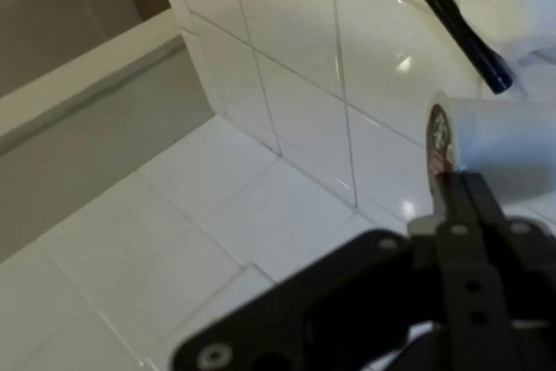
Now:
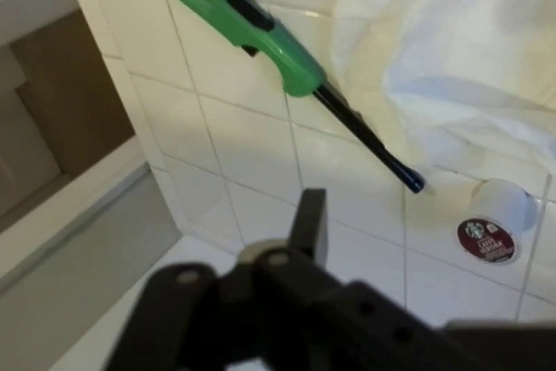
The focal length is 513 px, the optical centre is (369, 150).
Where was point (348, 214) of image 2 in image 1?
[397, 116]
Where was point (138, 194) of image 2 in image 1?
[179, 61]
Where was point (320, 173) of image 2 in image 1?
[363, 50]
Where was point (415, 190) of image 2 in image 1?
[497, 88]
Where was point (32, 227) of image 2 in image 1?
[61, 80]
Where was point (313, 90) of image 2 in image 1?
out of view
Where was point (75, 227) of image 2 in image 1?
[105, 88]
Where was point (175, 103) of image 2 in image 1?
out of view
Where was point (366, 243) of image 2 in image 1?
[415, 159]
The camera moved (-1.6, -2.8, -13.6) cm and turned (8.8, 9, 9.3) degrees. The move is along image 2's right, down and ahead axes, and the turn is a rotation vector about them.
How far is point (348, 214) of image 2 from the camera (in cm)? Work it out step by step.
Same point in image 1: (397, 116)
Lens distortion: small
Corrected for the turn = (397, 116) rotated by (-8.8, -9, -9.3) degrees = (317, 197)
Disparity in x = 317 - 348 = -31 px
Pixels from centre = 317 - 369 = -52 px
Depth = (focal length * move right - pixels from centre * move ahead) / disparity = (513 * (-1.6) - (-52) * (-13.6)) / (-31) = (-820.8 - 707.2) / (-31) = -1528 / (-31) = 49.3 cm
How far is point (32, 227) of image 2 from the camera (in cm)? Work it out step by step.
Same point in image 1: (61, 80)
Lens distortion: small
Corrected for the turn = (61, 80) rotated by (-8.8, -9, -9.3) degrees = (-62, 219)
Disparity in x = -62 - 32 = -94 px
Pixels from centre = -62 - 369 = -431 px
Depth = (focal length * move right - pixels from centre * move ahead) / disparity = (513 * (-1.6) - (-431) * (-13.6)) / (-94) = (-820.8 - 5861.6) / (-94) = -6682.4 / (-94) = 71.1 cm
